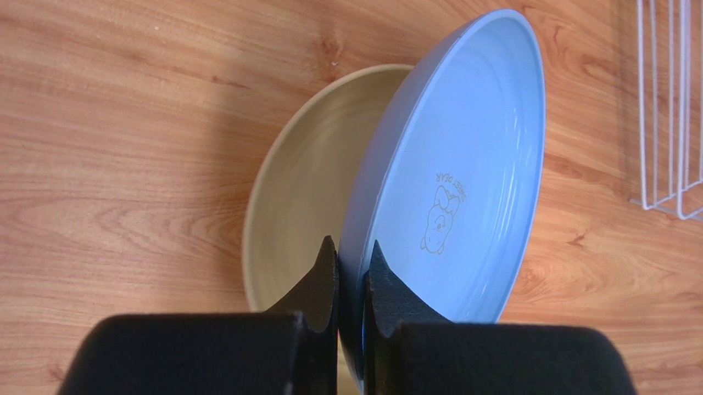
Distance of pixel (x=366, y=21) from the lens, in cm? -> 22.5 centimeters
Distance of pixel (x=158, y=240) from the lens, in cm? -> 18.9 centimeters
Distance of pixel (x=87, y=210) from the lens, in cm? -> 17.4 centimeters
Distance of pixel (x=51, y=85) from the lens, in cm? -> 16.4 centimeters
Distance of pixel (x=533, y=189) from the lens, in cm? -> 22.0 centimeters
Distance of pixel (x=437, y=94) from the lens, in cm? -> 15.0 centimeters
